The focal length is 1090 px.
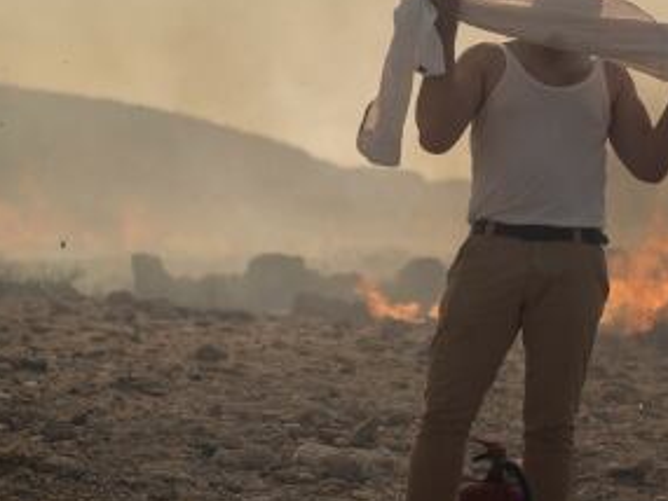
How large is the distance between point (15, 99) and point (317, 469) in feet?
174

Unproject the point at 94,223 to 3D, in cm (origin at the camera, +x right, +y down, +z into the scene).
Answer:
(-1078, -119, 5231)

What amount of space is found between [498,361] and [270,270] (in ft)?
60.9

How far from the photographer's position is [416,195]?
66.7 meters

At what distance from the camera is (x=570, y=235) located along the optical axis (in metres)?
3.68

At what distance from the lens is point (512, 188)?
12.1 feet

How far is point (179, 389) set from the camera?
315 inches

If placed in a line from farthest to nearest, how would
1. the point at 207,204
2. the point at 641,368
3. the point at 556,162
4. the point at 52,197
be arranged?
the point at 207,204 → the point at 52,197 → the point at 641,368 → the point at 556,162

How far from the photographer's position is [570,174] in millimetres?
3673

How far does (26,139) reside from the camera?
177 ft

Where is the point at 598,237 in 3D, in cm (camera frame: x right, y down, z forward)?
(92, -5, 373)

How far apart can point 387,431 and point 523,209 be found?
3.99 m

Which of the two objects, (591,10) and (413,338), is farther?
(413,338)

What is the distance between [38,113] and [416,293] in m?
38.4

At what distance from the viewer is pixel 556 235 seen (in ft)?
12.0

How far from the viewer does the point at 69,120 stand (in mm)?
57840

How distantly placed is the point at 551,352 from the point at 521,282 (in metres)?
0.27

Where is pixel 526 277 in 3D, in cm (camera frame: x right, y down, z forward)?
(65, 9, 365)

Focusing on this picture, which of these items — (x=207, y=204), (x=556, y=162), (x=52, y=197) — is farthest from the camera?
(x=207, y=204)

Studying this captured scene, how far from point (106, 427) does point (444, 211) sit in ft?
150

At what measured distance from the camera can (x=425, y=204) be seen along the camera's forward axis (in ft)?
190

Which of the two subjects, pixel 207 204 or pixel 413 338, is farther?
pixel 207 204

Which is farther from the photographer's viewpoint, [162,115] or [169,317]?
[162,115]
